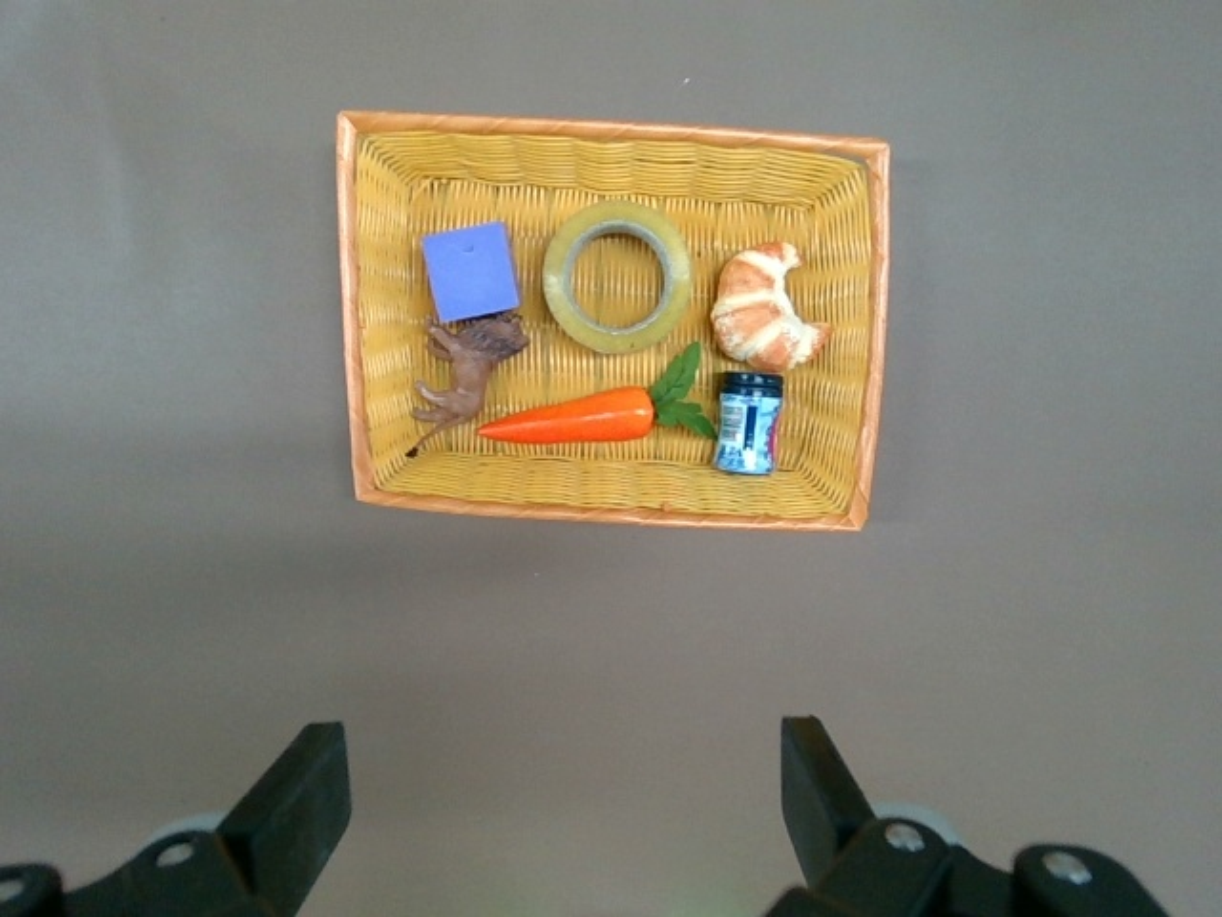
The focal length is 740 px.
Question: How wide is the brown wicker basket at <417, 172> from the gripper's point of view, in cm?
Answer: 39.5

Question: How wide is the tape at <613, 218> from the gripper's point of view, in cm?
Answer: 11.3

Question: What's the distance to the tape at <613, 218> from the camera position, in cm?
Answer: 56.1

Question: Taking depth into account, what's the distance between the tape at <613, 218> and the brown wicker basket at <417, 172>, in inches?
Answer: 6.1

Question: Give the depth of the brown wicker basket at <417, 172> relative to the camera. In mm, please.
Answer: 566

